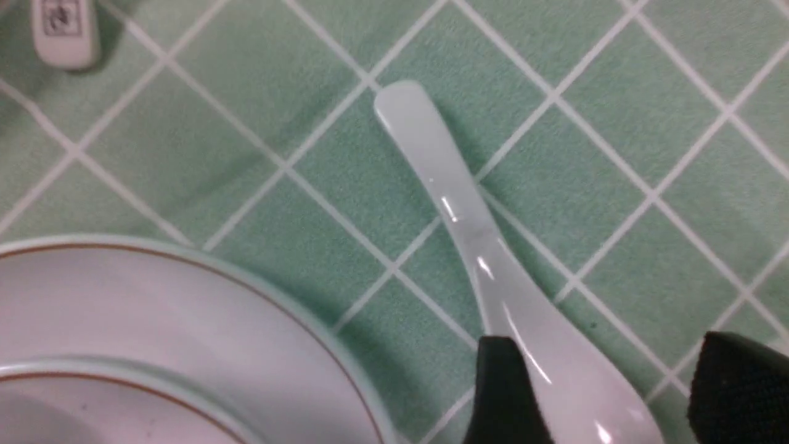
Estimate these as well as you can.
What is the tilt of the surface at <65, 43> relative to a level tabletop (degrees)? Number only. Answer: 4
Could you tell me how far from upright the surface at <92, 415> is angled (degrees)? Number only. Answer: 80
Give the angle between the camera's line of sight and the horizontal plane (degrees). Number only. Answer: 85
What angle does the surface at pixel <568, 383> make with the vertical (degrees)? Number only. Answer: 87
